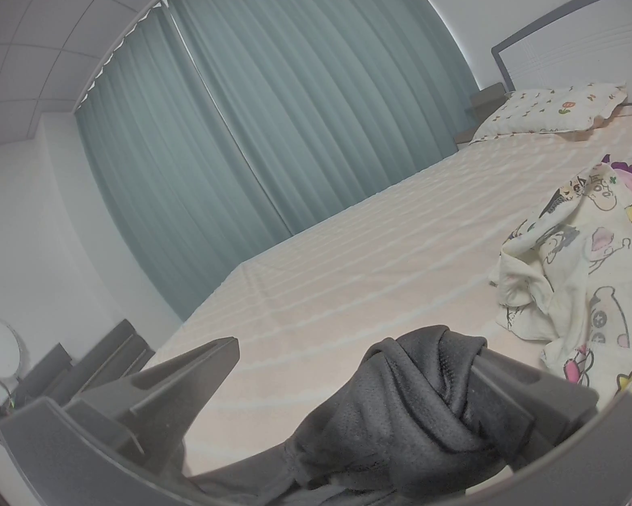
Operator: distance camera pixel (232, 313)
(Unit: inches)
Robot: 24.4 inches.
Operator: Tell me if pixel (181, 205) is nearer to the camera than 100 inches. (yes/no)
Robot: Yes.
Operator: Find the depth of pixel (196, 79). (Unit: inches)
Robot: 44.1 inches.
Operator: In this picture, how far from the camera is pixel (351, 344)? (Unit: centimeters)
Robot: 27.7 centimeters.
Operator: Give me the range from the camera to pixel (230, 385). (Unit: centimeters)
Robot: 32.1 centimeters.
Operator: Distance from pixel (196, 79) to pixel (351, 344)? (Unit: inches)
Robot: 74.1 inches.
